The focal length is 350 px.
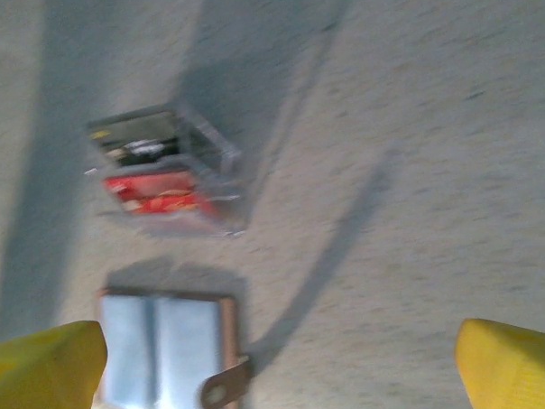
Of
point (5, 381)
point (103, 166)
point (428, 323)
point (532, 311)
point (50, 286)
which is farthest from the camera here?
point (50, 286)

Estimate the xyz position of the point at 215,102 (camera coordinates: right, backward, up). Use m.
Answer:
(-0.045, -0.278, 0.080)

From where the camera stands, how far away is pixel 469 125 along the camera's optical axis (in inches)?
7.49

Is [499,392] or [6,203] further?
[6,203]

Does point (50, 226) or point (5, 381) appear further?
point (50, 226)

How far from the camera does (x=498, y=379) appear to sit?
2.98 inches

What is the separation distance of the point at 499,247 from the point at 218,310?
18.3 cm

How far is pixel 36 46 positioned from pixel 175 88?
246 millimetres

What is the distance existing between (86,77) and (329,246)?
1.026 ft

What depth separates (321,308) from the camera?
226 millimetres

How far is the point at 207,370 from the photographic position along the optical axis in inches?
10.10

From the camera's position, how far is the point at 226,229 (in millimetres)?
265

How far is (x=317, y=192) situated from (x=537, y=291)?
0.128 metres

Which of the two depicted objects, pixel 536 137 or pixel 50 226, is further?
pixel 50 226

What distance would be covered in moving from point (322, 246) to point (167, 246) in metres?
0.138

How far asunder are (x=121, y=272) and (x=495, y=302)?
0.291 meters

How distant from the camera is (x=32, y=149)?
1.345ft

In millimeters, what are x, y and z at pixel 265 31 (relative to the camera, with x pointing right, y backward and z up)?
(-5, -258, 127)

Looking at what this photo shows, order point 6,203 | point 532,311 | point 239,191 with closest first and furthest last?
1. point 532,311
2. point 239,191
3. point 6,203

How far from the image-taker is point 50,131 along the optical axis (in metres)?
0.393

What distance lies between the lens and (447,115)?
0.196m

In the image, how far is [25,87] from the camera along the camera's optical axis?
0.425 m

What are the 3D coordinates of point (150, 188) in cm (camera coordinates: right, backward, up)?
(-8.7, -25.1, 1.1)
